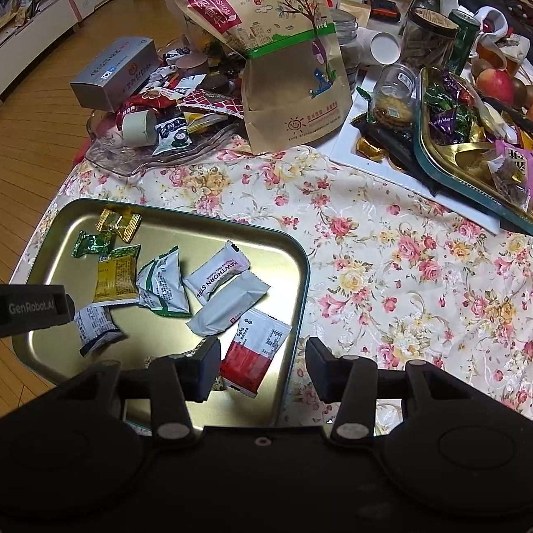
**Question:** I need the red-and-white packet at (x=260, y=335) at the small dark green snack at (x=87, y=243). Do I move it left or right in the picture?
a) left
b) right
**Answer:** a)

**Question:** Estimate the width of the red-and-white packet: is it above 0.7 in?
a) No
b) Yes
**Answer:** b)

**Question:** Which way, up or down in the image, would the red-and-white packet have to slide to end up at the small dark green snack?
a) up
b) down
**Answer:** a)

